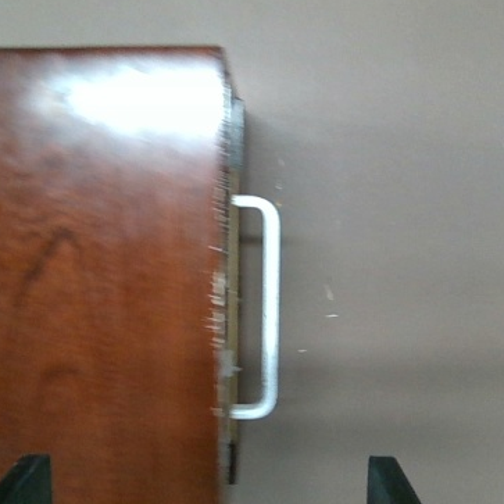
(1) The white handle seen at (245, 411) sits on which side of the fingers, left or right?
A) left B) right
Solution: B)
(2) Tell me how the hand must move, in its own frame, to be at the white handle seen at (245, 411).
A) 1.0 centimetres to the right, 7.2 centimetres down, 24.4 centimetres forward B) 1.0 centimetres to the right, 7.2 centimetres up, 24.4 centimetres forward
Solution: A)
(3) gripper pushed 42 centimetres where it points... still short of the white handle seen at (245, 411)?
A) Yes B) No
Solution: B)
